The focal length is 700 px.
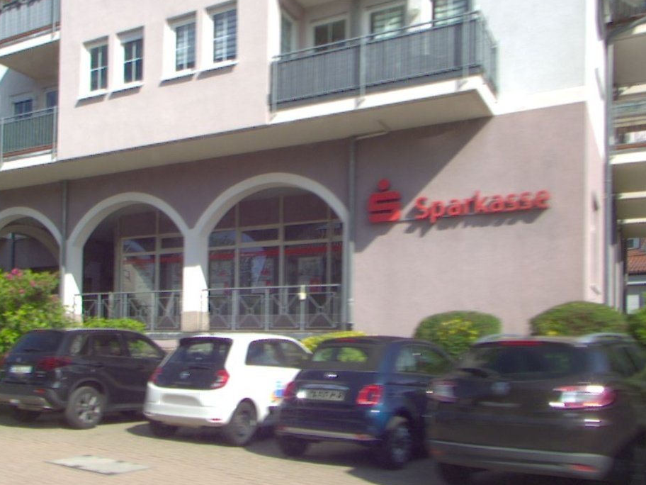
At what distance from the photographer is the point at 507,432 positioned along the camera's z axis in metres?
5.92

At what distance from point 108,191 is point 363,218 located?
6900 mm

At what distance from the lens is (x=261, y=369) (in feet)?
32.4

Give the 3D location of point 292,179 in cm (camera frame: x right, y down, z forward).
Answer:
(-68, -128, 1522)

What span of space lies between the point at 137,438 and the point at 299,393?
120 inches

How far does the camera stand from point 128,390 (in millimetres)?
11216

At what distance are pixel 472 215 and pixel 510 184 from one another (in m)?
0.83

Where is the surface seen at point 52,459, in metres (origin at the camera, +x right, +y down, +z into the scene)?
(-3.33, 2.54, 8.02)

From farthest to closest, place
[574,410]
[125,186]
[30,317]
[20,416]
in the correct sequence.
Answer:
[125,186] → [30,317] → [20,416] → [574,410]

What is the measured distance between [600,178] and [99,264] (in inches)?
662

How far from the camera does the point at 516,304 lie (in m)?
13.0

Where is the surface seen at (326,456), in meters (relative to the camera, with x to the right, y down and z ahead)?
(0.05, 2.64, 8.81)

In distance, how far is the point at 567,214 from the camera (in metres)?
12.9

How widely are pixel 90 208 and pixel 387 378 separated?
39.1ft

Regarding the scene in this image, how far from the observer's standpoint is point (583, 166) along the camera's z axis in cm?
1295

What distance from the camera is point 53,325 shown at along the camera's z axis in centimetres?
1329

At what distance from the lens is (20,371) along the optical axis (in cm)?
1053

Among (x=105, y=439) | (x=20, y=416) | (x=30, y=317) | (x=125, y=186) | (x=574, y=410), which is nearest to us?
(x=574, y=410)

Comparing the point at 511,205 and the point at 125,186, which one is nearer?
the point at 511,205

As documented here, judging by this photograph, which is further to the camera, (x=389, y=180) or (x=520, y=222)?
(x=389, y=180)

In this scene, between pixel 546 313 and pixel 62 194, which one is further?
pixel 62 194

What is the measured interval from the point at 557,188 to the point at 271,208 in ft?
23.8

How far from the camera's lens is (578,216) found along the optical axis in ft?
42.1
